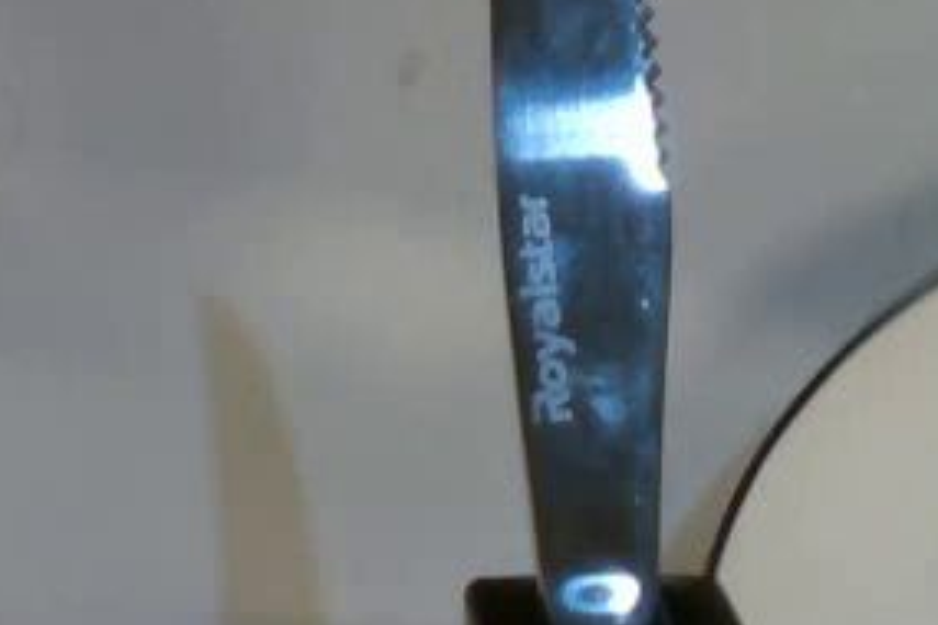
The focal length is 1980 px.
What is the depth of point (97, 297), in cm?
37.0
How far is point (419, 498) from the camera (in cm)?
34.8
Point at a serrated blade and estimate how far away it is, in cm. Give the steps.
Position in the image: (580, 149)
Edges: (497, 178), (664, 165)
Size in pixels = √((664 − 497)² + (178 − 165)²) = 168 px
True size ≈ 1.4 cm
Depth = focal length × true size ÷ size in pixels = 1980 × 1.4 ÷ 168 = 16.5 cm
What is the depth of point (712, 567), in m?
0.313
